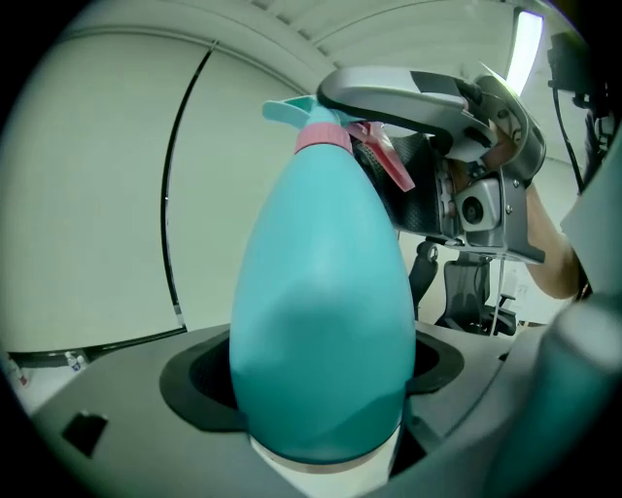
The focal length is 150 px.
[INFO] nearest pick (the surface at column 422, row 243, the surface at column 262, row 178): the surface at column 262, row 178
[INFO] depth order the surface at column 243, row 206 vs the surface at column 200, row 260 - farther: the surface at column 243, row 206
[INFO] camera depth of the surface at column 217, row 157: 71.7 centimeters
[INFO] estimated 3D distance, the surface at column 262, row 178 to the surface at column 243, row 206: 25.8 centimeters
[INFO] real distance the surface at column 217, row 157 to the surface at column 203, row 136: 15.6 centimeters
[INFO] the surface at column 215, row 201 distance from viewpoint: 77.1 centimeters
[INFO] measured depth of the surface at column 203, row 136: 62.0 centimeters
